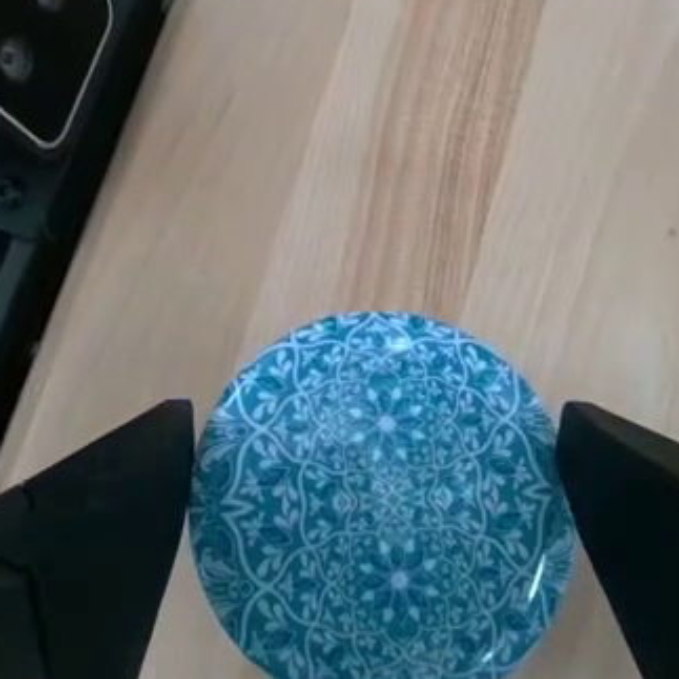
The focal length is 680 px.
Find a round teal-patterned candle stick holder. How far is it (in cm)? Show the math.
Position in the image: (381, 518)
Endpoints: (192, 505), (566, 505)
Apparent size = 566 - 192 = 374 px
True size ~ 5.6 cm
Distance from the camera = focal length * true size / apparent size = 680 * 5.6 / 374 = 10.2 cm
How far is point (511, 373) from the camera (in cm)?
10.8
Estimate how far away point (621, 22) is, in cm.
16.0
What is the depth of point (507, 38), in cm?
16.4
